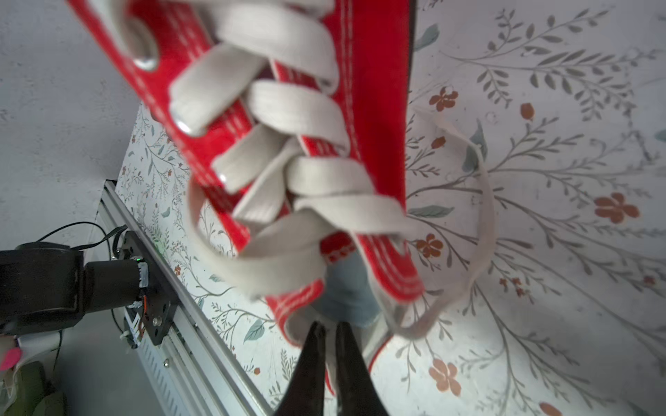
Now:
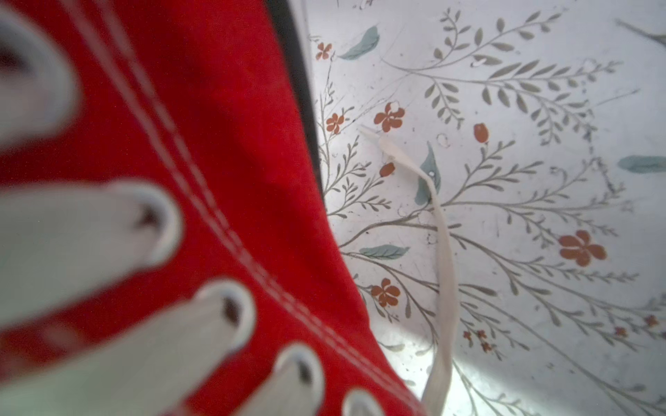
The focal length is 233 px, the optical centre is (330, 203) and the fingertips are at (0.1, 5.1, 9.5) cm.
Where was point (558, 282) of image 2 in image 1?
[592, 236]
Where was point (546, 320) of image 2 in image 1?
[578, 269]
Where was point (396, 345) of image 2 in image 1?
[436, 290]
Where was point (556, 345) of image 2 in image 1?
[586, 291]
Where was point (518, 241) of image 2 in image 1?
[556, 202]
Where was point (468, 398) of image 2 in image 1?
[500, 336]
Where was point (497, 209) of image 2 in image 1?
[538, 175]
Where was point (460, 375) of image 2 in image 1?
[494, 316]
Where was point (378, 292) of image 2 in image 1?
[422, 245]
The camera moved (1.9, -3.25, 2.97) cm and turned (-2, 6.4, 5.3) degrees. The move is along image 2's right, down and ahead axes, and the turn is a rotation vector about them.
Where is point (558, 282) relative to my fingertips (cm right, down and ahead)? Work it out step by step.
In image 1: (592, 236)
Lens distortion: small
Without the rotation = (592, 236) rotated by (2, -6.4, -5.3) degrees = (540, 204)
Parallax in y = 204 - 282 = -78 px
Pixels from centre = 204 - 203 = 1 px
Depth = (focal length × move down - pixels from centre × move ahead) / parallax = (233 × (-3.25) - 1 × 2.97) / (-78) = (-757.25 - 2.97) / (-78) = -760.22 / (-78) = 9.7 cm
Right of the camera ≈ 9.6 cm
Down from the camera ≈ 3.1 cm
Offset = (right, down, depth) - fingertips = (9.6, 3.1, 9.7) - (0.1, 5.1, 9.5) = (9.5, -2.0, 0.2) cm
Would the fingertips close on that exact spot? no
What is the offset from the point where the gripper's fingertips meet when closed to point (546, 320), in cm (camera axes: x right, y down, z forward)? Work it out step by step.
In image 1: (578, 269)
Lens distortion: small
Without the rotation = (578, 269) rotated by (2, -6.4, -5.3) degrees = (531, 235)
Parallax in y = 235 - 320 = -85 px
Pixels from centre = 235 - 203 = 32 px
Depth = (focal length × move down - pixels from centre × move ahead) / parallax = (233 × (-3.25) - 32 × 2.97) / (-85) = (-757.25 - 95.04) / (-85) = -852.29 / (-85) = 10.0 cm
Right of the camera ≈ 9.3 cm
Down from the camera ≈ 4.7 cm
Offset = (right, down, depth) - fingertips = (9.3, 4.7, 10.0) - (0.1, 5.1, 9.5) = (9.2, -0.4, 0.5) cm
Would the fingertips close on that exact spot? no
